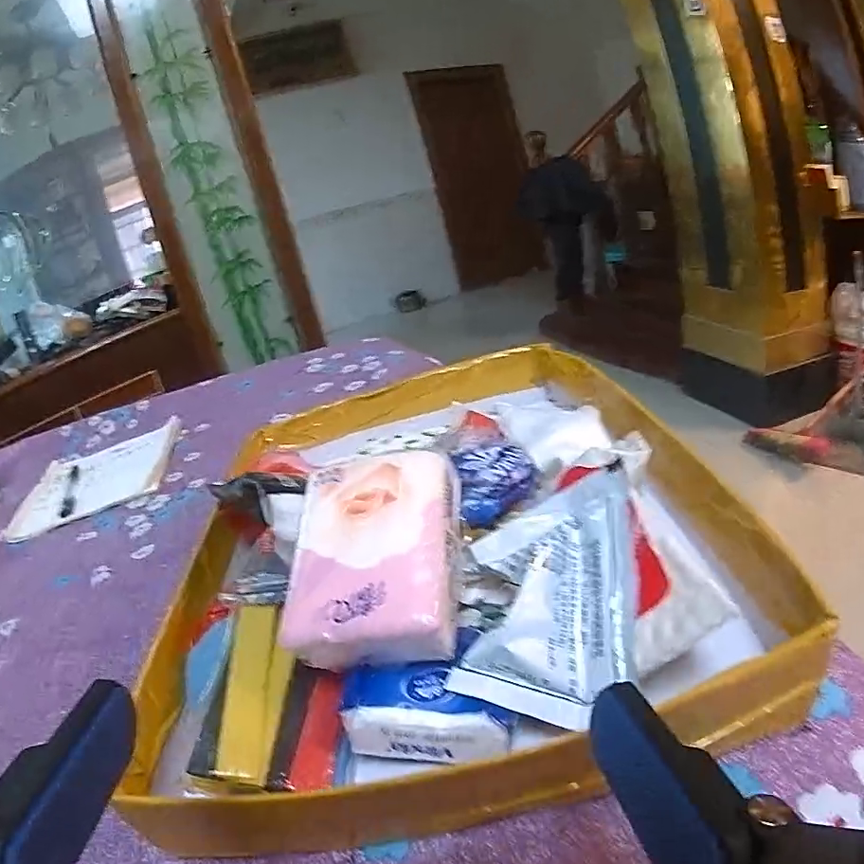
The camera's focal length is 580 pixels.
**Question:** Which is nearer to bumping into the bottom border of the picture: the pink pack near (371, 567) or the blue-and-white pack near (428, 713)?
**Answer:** the blue-and-white pack

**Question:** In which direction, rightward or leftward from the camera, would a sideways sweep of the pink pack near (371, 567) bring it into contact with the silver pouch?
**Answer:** rightward

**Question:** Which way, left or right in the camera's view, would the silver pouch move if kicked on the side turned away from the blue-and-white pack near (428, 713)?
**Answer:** left

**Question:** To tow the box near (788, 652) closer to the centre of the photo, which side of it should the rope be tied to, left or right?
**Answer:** left

